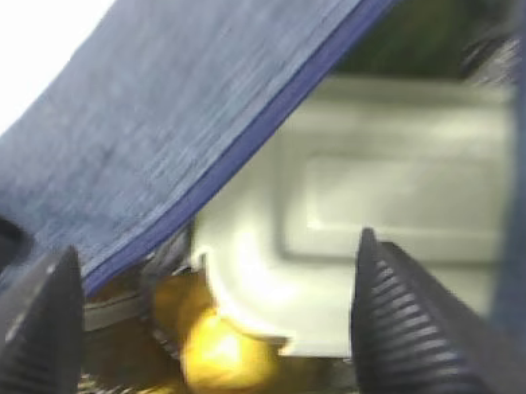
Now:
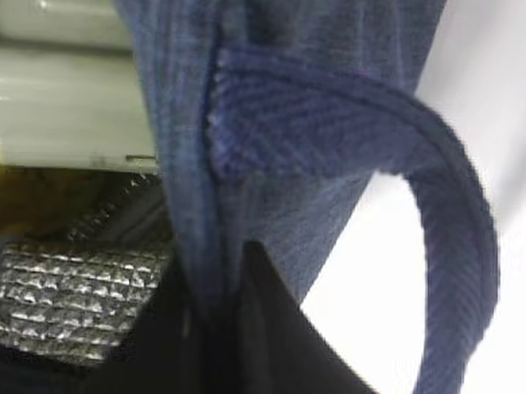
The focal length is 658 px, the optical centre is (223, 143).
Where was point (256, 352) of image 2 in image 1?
on the gripper
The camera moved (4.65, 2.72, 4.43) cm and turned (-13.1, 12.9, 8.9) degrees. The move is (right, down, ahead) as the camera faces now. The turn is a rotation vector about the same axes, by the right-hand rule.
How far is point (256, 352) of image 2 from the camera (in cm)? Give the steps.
Same point in image 1: it moves with the camera, so can't triangulate
Estimated depth ≈ 8.1 cm
